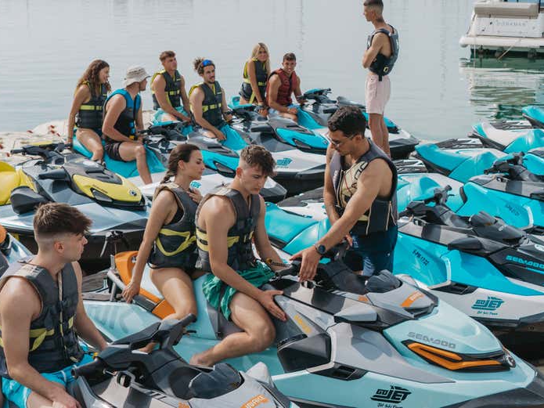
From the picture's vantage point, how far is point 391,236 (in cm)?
481

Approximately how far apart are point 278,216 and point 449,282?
1703 millimetres

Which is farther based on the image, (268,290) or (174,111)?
(174,111)

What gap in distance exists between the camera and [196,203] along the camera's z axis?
4549 millimetres

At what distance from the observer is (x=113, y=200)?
6843mm

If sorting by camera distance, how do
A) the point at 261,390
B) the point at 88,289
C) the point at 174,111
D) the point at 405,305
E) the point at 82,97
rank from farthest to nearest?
the point at 174,111 → the point at 82,97 → the point at 88,289 → the point at 405,305 → the point at 261,390

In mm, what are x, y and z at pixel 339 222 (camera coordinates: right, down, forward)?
(400, 112, 4464)

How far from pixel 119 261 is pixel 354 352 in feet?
6.03

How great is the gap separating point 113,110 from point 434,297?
5.10 meters

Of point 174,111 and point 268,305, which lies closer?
point 268,305

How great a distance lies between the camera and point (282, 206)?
714cm

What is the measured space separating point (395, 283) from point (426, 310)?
0.24 meters

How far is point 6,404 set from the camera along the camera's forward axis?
11.0 feet

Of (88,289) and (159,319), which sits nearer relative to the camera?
(159,319)

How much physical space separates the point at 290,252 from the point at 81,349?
263 centimetres

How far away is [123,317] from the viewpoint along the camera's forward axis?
4547mm

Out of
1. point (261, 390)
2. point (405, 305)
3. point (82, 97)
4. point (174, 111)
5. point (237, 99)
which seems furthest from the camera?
point (237, 99)

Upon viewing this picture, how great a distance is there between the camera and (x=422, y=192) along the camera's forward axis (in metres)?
6.67

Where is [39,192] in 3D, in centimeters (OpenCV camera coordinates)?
(-215, -11, 698)

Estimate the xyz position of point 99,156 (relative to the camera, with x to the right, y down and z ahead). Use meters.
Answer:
(-1.86, -0.52, 8.17)

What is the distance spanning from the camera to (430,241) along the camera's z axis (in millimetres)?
5236

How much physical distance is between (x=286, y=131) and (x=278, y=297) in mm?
5806

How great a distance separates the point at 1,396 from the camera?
3375 millimetres
